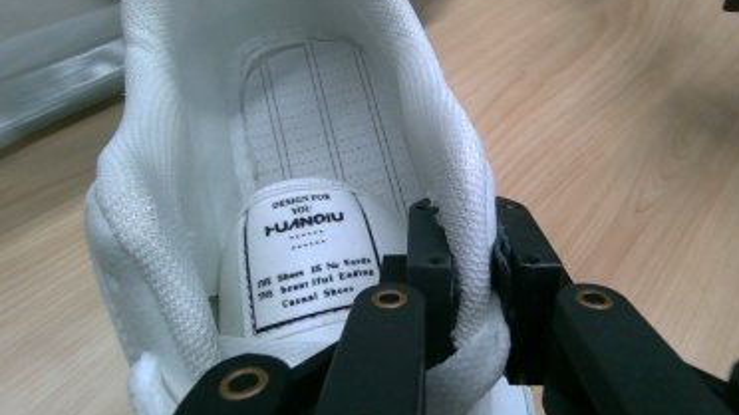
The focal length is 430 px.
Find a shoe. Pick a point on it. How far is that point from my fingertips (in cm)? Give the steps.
Where the fingertips would meet: pixel (460, 251), depth ≈ 11.2 cm
Shoe: pixel (296, 130), depth ≈ 17.3 cm
Forward = object depth - fingertip depth = 17.3 - 11.2 = 6.1 cm
Right of the fingertips ≈ -6.0 cm
Down from the fingertips ≈ -4.5 cm
Straight-line distance = √(forward² + right² + down²) = √(6.1² + (-6.0)² + (-4.5)²) = 9.7 cm
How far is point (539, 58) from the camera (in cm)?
32.9
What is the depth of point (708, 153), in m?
0.358
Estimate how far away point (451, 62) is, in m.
0.297
